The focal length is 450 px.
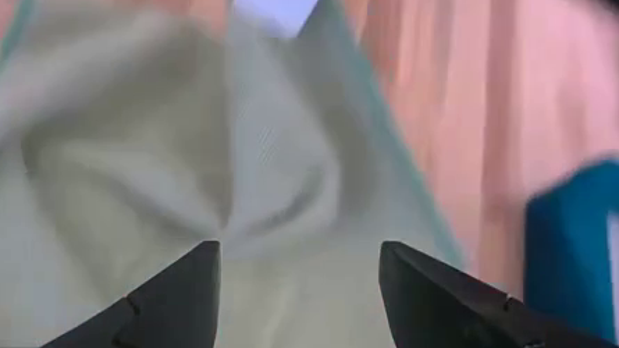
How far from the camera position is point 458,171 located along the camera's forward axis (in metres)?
0.360

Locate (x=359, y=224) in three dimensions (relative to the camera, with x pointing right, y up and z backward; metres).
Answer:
(0.032, -0.033, -0.297)

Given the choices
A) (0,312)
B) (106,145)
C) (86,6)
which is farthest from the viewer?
(86,6)

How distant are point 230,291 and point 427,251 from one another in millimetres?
147

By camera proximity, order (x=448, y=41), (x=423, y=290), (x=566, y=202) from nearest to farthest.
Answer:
(x=423, y=290) → (x=566, y=202) → (x=448, y=41)

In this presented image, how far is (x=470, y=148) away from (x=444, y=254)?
100 millimetres

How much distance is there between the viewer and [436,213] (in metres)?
0.334

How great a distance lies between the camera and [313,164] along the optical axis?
0.969ft

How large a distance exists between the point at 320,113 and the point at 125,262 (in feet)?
0.536

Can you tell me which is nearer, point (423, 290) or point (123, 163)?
point (423, 290)

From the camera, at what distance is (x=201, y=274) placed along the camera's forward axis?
0.270 feet

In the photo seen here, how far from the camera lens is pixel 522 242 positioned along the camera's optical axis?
1.206 ft

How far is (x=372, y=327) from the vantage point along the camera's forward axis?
275mm

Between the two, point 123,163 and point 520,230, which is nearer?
point 123,163

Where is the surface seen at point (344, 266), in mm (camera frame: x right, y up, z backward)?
(21, -57, -281)

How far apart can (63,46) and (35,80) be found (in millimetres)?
27

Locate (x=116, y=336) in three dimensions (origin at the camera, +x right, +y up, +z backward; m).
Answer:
(-0.026, -0.022, -0.058)

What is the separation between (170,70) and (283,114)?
77mm

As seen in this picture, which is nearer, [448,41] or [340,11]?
[340,11]

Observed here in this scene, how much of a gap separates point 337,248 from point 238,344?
0.086 metres

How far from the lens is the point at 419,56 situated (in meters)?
0.386

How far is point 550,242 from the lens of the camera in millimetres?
353

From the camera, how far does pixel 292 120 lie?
0.299 metres
